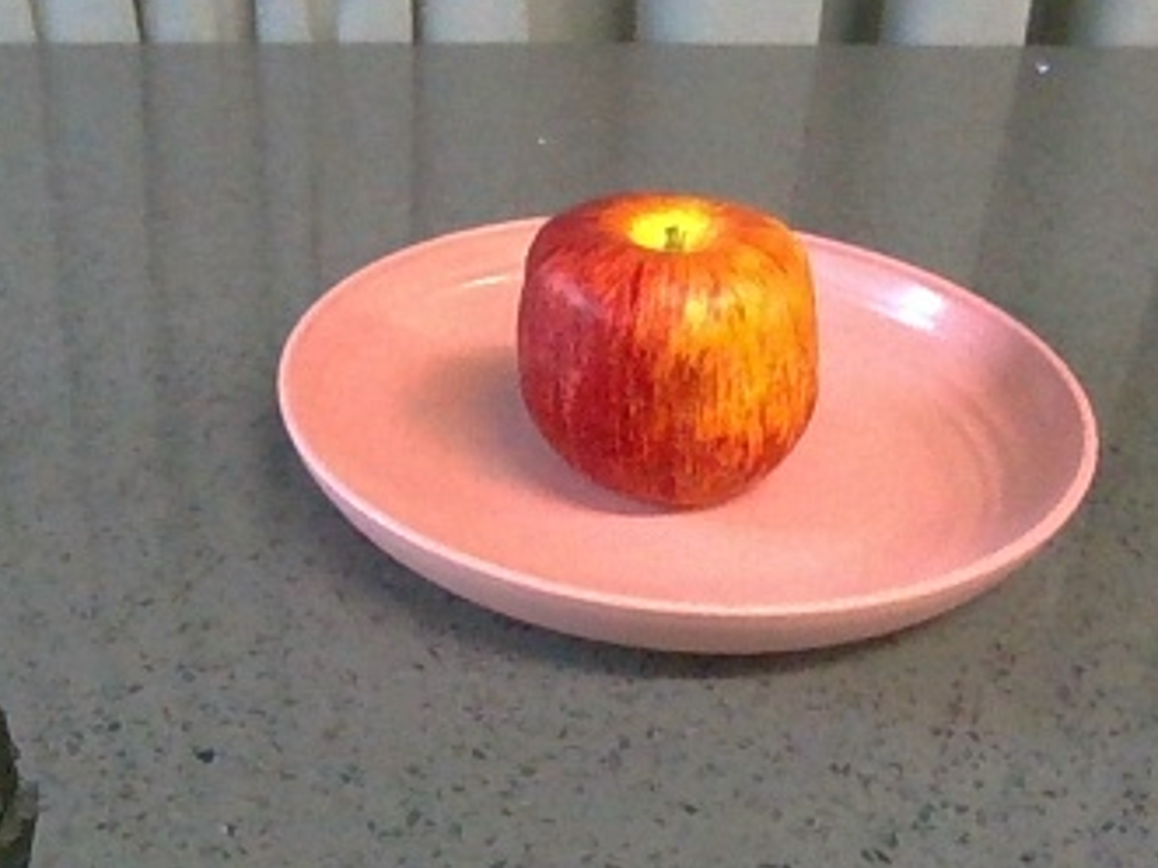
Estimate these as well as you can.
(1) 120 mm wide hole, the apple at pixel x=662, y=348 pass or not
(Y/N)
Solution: Y
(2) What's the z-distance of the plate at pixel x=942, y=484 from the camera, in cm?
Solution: 34.1 cm
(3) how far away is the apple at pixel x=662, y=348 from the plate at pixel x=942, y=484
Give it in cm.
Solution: 9.1 cm
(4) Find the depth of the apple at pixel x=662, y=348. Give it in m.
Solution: 0.300 m
